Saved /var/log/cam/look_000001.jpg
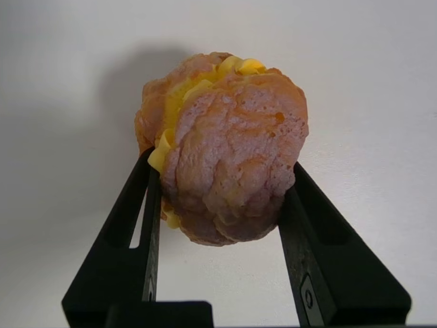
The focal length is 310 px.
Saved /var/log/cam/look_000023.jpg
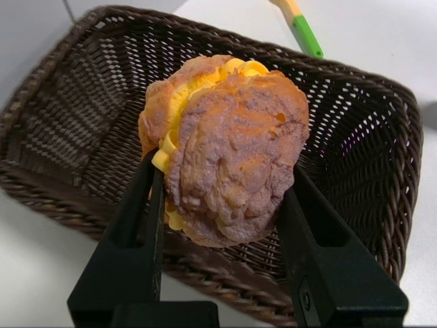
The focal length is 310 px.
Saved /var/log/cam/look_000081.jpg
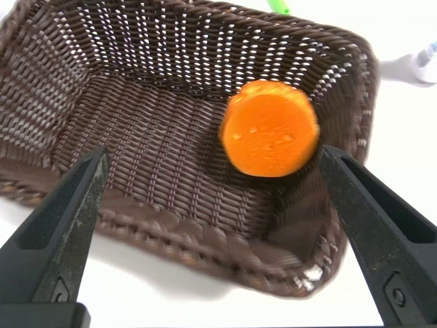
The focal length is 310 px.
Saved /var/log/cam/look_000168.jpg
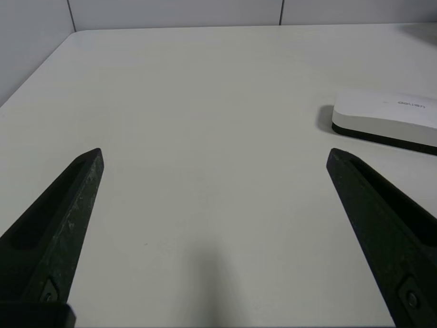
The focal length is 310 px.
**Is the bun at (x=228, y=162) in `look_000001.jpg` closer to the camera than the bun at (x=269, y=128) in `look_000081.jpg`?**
yes

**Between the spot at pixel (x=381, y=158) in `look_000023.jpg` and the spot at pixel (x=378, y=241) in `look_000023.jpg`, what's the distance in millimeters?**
roughly 73 millimetres

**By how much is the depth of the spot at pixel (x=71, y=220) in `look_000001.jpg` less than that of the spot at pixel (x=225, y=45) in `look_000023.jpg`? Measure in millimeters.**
119 millimetres

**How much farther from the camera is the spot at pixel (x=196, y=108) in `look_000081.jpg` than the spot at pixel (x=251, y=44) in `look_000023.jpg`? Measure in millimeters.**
47 millimetres

